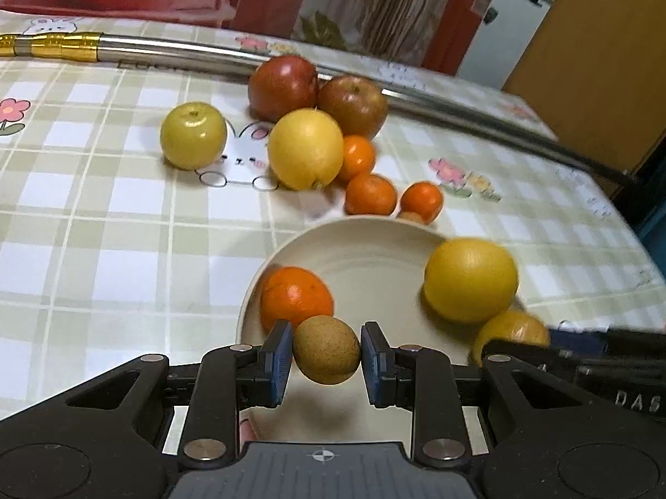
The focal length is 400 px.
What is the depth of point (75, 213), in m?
0.209
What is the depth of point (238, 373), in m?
0.098
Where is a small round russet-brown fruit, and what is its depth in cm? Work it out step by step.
Location: (326, 350)
Opposite edges: (323, 315), (330, 385)
Size in pixels = sqrt((330 - 323)**2 + (385 - 315)**2) = 70 px
Real size ~ 2.5 cm
Distance from the camera = focal length * real size / size in pixels = 400 * 2.5 / 70 = 14.3 cm
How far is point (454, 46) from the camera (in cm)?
76.5
